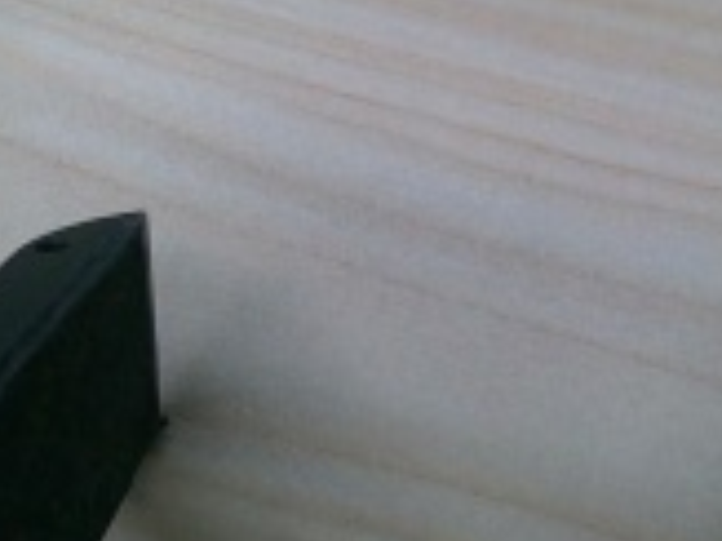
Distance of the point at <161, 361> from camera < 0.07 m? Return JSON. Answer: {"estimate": false}
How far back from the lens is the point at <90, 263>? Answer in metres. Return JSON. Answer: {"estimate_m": 0.077}
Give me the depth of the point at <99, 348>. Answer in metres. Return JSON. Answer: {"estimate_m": 0.077}
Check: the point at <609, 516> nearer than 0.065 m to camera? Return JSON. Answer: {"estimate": false}
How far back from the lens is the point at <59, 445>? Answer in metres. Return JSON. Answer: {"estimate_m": 0.072}
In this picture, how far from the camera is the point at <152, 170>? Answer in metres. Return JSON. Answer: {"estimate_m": 0.119}
